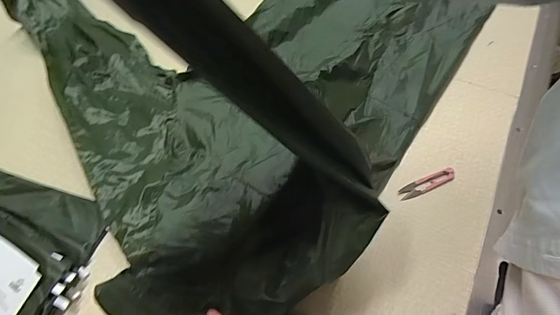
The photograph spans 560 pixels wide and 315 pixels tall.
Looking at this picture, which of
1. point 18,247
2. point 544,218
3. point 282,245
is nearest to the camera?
point 544,218

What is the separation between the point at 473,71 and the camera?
683mm

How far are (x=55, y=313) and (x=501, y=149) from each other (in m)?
0.749

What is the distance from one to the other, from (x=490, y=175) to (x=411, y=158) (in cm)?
13.4

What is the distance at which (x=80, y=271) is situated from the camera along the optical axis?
1.671 ft

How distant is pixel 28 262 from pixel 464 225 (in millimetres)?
650

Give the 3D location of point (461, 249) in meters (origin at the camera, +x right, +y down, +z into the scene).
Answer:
(0.272, 0.138, 0.483)

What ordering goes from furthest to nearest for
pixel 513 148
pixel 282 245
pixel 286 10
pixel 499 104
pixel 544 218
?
pixel 286 10 > pixel 499 104 > pixel 513 148 > pixel 282 245 > pixel 544 218

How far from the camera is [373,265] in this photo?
474 mm

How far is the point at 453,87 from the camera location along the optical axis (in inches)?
26.35

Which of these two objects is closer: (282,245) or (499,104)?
(282,245)

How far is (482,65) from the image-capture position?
68.5 cm

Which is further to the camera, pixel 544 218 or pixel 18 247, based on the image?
pixel 18 247

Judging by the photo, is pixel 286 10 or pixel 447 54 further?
pixel 286 10

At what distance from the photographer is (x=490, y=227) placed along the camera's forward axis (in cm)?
50.0

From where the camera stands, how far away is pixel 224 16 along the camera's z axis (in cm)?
25.0

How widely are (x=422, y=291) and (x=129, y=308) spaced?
1.276 feet

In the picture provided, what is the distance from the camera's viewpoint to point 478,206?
51.8cm

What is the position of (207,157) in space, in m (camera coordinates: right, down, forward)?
(-0.126, 0.000, 0.595)

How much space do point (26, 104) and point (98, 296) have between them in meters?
0.608

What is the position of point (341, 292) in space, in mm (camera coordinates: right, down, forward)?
(87, 190, 457)

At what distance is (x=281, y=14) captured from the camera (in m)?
0.828

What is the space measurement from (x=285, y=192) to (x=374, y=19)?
1.561ft
